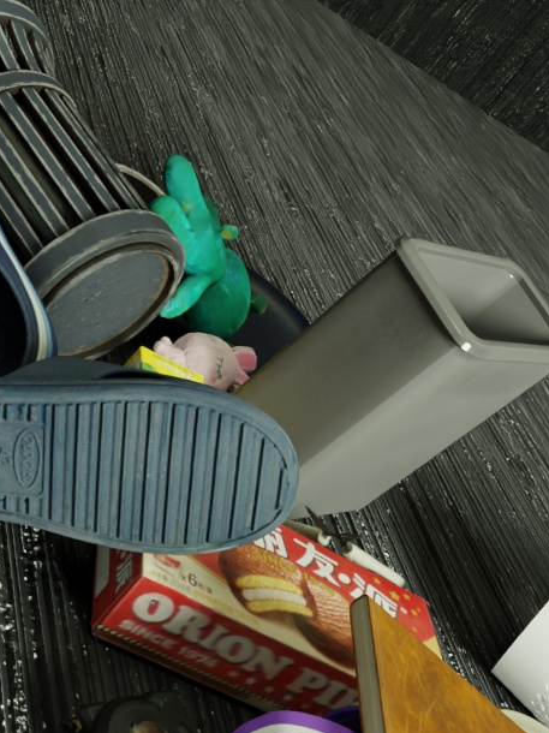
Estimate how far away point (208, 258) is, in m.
0.854
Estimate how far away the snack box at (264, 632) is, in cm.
69.3
